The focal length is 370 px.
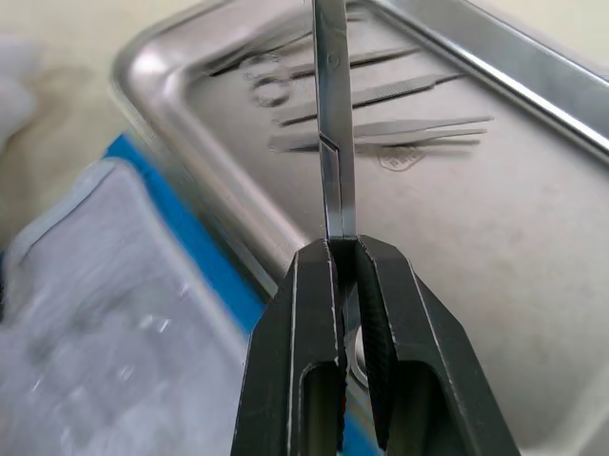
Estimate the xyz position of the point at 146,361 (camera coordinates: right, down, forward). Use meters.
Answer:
(-0.063, 0.053, 0.147)

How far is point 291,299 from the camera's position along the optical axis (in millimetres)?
70

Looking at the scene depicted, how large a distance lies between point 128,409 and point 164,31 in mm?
205

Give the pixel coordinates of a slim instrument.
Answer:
(331, 132)

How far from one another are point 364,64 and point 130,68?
0.459 ft

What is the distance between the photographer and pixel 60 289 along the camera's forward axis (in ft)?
0.526

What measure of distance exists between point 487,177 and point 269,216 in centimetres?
11.6

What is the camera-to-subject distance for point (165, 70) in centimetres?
21.8

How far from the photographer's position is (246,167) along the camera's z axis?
0.660 ft

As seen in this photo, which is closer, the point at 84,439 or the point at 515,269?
the point at 84,439

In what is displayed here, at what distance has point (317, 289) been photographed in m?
0.070

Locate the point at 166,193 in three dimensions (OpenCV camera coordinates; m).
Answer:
(-0.065, -0.015, 0.174)

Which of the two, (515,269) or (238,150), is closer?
(515,269)

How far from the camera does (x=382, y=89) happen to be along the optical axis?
225 mm

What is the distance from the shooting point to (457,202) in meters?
0.190

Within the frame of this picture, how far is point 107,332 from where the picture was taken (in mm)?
152

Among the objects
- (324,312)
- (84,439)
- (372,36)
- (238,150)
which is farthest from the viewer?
(372,36)

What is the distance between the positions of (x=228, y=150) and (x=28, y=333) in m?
0.124
